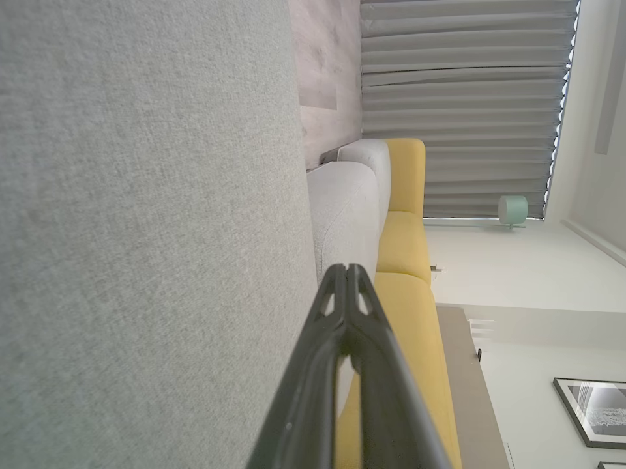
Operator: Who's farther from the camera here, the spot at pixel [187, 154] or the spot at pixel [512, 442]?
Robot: The spot at pixel [512, 442]
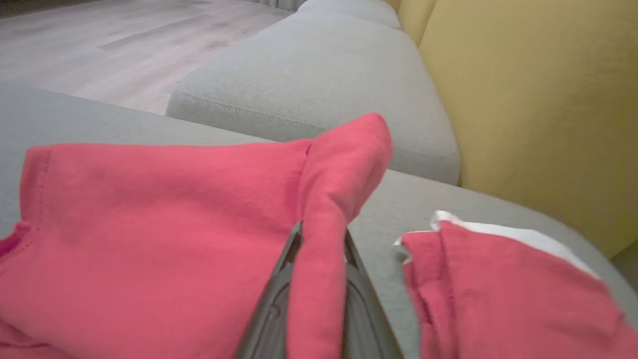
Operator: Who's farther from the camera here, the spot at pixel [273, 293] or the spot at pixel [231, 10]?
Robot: The spot at pixel [231, 10]
